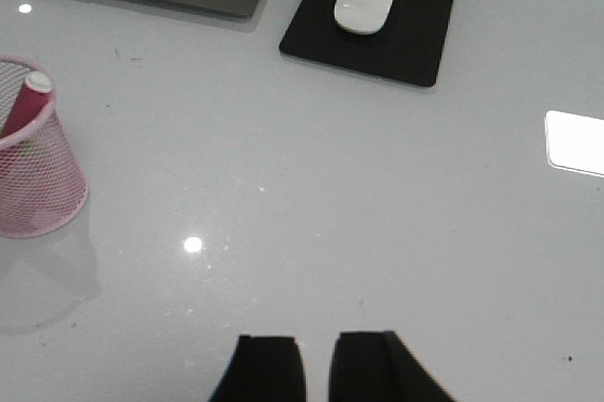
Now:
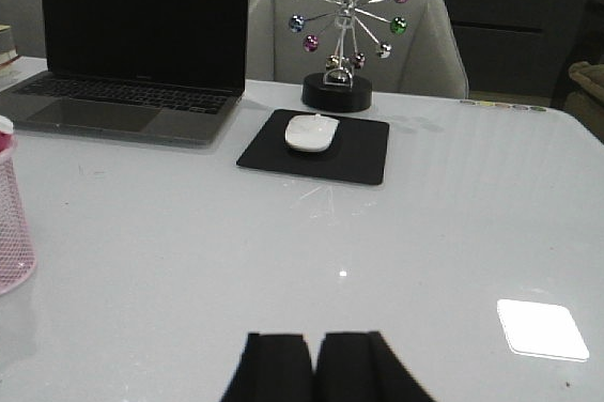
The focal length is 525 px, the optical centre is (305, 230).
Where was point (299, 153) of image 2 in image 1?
[349, 35]
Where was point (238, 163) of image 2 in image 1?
[281, 47]
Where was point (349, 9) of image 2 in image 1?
out of view
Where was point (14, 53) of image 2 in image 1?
out of view
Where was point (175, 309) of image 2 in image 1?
[221, 249]
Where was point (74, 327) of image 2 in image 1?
[131, 266]
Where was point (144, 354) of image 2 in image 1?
[195, 300]
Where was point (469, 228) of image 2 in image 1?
[520, 153]
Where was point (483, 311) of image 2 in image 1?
[514, 265]
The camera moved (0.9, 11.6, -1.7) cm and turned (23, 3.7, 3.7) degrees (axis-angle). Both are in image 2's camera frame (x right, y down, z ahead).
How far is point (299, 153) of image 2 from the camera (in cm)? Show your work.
Same point in image 1: (349, 35)
Lens distortion: small
With the camera's turn undone = (349, 35) rotated by (-23, -3.7, -3.7) degrees = (308, 253)
Parallax in y = 253 − 153 = 100 px
Pixels from centre = 253 − 230 = 23 px
Depth = (focal length × move down − pixels from centre × move ahead) / parallax = (525 × 11.6 − 23 × (-1.7)) / 100 = (6090 − (-39.1)) / 100 = 6129.1 / 100 = 61.3 cm
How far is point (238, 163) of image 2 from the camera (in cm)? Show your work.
Same point in image 1: (281, 47)
Lens distortion: small
With the camera's turn undone = (281, 47) rotated by (-23, -3.7, -3.7) degrees = (244, 267)
Parallax in y = 267 − 163 = 104 px
Pixels from centre = 267 − 230 = 37 px
Depth = (focal length × move down − pixels from centre × move ahead) / parallax = (525 × 11.6 − 37 × (-1.7)) / 104 = (6090 − (-62.9)) / 104 = 6152.9 / 104 = 59.2 cm
